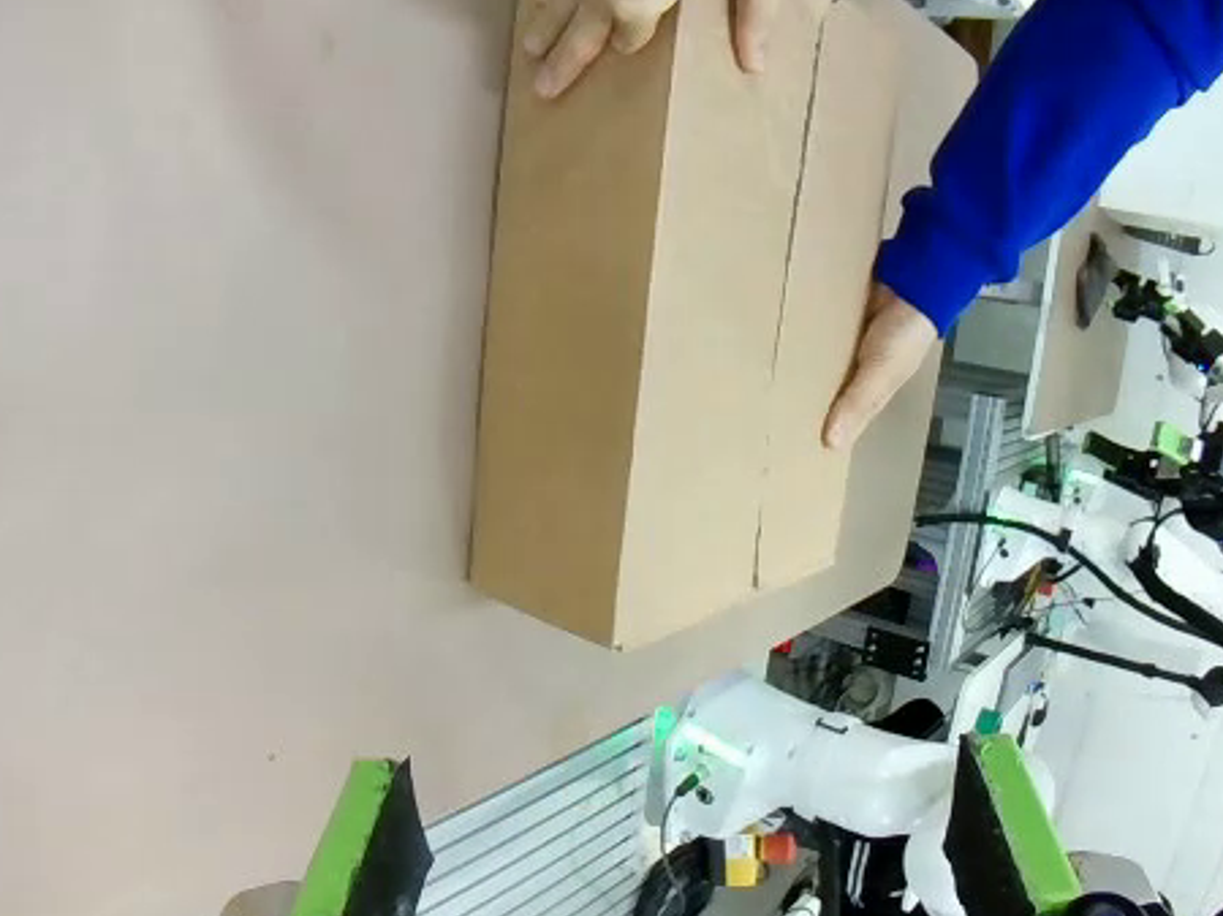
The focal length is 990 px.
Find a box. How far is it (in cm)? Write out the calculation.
Pixel: (694, 205)
Edge pixels: (589, 637), (735, 60)
Size in pixels = √((735 - 589)² + (637 - 60)²) = 595 px
Actual size ≈ 28.8 cm
Distance = focal length · actual size / size in pixels = 990 · 28.8 / 595 = 47.9 cm
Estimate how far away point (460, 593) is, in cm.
52.6
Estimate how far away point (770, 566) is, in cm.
58.2
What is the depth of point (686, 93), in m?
0.418
